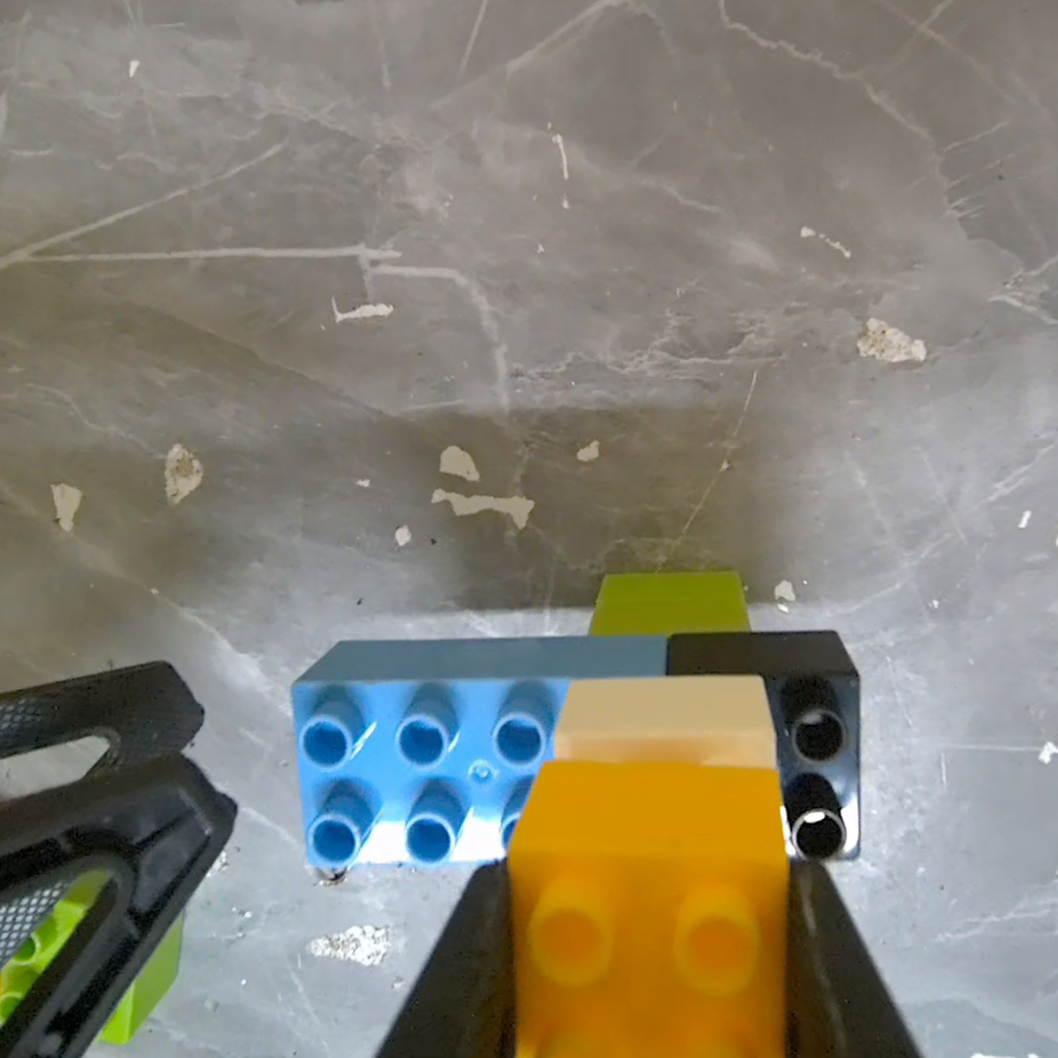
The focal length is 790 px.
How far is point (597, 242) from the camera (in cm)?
18.1
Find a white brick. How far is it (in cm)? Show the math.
Location: (662, 722)
Edges: (558, 722), (771, 722)
Apparent span = 771 − 558 = 213 px
Physical span ≈ 2.7 cm
Distance from the camera = focal length × physical span / apparent span = 790 × 2.7 / 213 = 10.0 cm
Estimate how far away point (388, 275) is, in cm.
18.4
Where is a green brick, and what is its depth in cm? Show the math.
Location: (667, 607)
Edges: (596, 606), (744, 600)
Apparent span = √((744 − 596)² + (606 − 600)²) = 148 px
Physical span ≈ 3.1 cm
Distance from the camera = focal length × physical span / apparent span = 790 × 3.1 / 148 = 16.5 cm
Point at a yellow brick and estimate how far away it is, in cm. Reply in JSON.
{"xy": [643, 822], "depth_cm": 8.5}
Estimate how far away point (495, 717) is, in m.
0.13
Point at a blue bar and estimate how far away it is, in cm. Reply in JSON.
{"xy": [418, 760], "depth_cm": 13.4}
